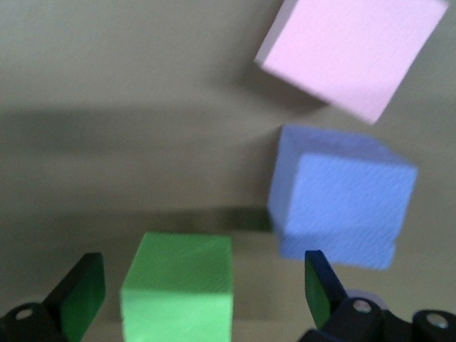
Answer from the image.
**Question:** So, the pink block at (x=350, y=28) or the purple block at (x=341, y=193), which would you say is farther from the gripper's fingertips?
[A] the purple block
[B] the pink block
**Answer:** B

**Question:** Compared with the purple block at (x=341, y=193), is the green block at (x=177, y=286) on the right or the left in the picture?
[A] right
[B] left
**Answer:** B

**Question:** Moving the purple block at (x=341, y=193) toward the green block at (x=177, y=286): up or down, as seen in the picture?
[A] up
[B] down
**Answer:** B

